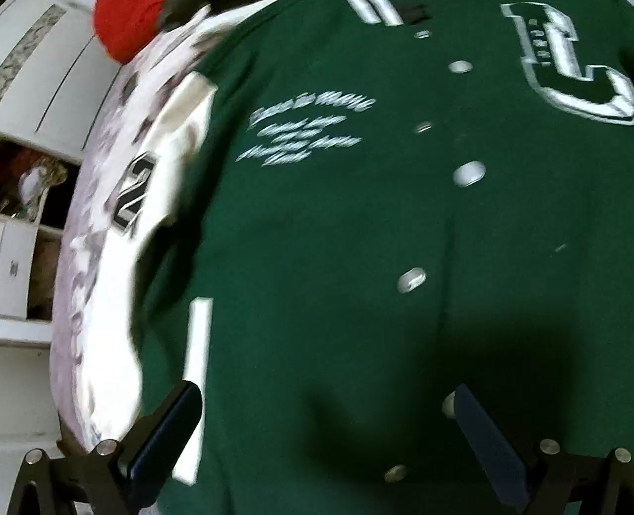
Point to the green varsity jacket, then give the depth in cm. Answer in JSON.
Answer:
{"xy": [374, 233], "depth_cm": 15.7}

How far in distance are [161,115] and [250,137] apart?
0.531ft

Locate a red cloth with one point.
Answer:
[137,10]

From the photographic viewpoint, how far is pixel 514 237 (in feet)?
0.393

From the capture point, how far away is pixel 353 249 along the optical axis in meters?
0.160

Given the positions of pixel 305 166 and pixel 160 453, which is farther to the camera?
pixel 305 166

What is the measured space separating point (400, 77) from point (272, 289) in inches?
6.55

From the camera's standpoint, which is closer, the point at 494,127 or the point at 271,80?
the point at 494,127

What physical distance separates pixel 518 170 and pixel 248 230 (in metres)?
0.170

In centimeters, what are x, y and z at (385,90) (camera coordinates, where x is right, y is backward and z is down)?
(4.5, -17.9, -11.4)

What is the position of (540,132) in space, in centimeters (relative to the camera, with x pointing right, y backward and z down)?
(11.9, -12.1, -7.2)

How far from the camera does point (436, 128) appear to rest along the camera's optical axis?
0.155 meters

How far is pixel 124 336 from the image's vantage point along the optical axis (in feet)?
0.827

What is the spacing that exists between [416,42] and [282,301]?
21.0 centimetres

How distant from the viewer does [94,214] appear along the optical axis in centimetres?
47.8

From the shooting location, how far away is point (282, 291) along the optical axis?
174mm

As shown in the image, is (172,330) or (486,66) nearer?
(486,66)

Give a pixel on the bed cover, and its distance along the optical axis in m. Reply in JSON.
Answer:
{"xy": [92, 188], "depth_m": 0.541}

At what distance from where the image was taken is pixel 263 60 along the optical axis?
261mm

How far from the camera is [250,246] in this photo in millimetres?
199
